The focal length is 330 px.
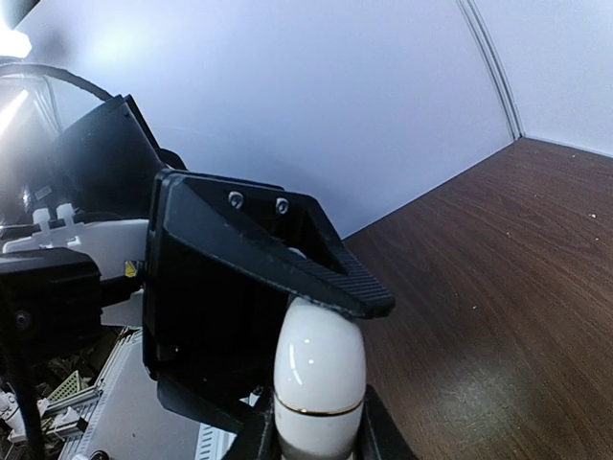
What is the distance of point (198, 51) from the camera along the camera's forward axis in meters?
0.59

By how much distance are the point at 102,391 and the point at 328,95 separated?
34.83 inches

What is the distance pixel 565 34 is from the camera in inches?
15.55

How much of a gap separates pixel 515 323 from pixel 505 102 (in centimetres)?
63.3

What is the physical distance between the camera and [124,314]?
0.421ft

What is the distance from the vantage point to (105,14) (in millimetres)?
522

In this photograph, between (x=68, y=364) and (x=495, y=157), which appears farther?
(x=68, y=364)

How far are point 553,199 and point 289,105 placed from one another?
54.1cm

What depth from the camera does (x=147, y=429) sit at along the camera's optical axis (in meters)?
0.44

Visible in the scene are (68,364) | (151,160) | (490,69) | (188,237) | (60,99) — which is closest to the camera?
(188,237)

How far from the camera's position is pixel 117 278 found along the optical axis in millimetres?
120

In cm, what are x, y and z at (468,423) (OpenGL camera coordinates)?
(14.8, -18.3, -24.3)

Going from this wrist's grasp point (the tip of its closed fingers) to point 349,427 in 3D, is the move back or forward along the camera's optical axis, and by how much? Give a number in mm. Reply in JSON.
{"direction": "back", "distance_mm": 29}

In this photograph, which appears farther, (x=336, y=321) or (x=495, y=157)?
(x=495, y=157)

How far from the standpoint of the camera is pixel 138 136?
0.16 m

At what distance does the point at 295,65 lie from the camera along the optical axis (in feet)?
2.06

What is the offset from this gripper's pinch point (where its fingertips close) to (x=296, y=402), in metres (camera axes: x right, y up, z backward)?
(-0.005, 0.017, 0.030)

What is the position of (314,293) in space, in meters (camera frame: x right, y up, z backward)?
(0.001, -0.017, -0.084)

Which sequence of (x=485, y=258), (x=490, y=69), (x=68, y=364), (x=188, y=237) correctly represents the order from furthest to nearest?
(x=68, y=364) > (x=490, y=69) > (x=485, y=258) > (x=188, y=237)

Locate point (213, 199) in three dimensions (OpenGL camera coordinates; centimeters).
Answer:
(-3.2, 0.9, -10.2)

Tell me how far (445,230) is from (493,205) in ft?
0.34

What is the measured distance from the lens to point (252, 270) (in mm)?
91

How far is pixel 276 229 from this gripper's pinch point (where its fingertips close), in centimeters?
6.7

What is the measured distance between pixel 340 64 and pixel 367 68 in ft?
0.20

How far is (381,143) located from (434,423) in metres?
0.58

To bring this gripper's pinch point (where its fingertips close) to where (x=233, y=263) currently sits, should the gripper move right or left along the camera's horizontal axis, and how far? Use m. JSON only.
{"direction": "left", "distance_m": 0.025}

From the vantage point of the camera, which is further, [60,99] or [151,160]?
[60,99]
